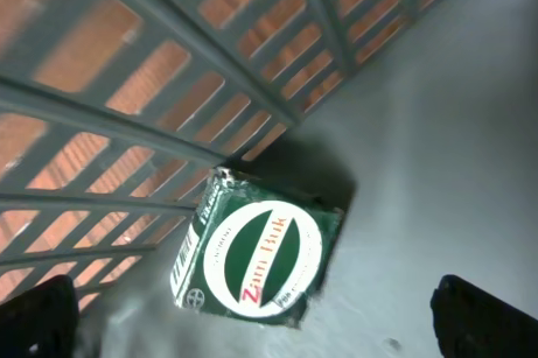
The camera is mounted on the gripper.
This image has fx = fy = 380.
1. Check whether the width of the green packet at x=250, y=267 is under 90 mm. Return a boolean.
true
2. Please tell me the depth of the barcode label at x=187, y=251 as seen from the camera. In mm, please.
170
